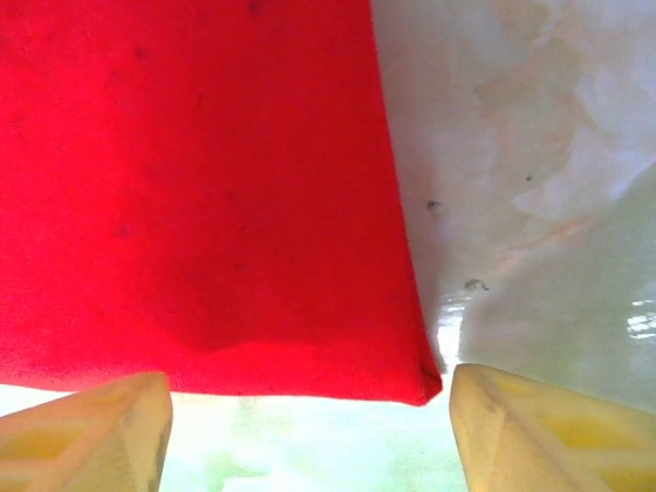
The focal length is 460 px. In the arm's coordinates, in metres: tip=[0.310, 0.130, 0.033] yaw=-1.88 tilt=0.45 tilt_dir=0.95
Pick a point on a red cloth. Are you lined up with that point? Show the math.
Red cloth: at (162, 190)
Spot straight below the gripper: (338, 347)
Gap right in the image ~ -0.043 m
Gap up in the image ~ 0.036 m
Image right, in the arm's axes = (cos(yaw), sin(yaw)) = (cos(-1.88), sin(-1.88)) = (-0.304, -0.953)
Image up, in the arm's axes = (-sin(yaw), cos(yaw)) = (0.953, -0.304)
Move = gap right * image right + gap up * image up = -0.043 * (-0.304, -0.953) + 0.036 * (0.953, -0.304) = (0.047, 0.030) m
Goal = tip + move = (0.310, 0.130) + (0.047, 0.030) = (0.357, 0.160) m
Distance to move = sqrt(0.047**2 + 0.030**2) = 0.056 m
Lined up (within 0.02 m)? 0.056 >= 0.02, so no
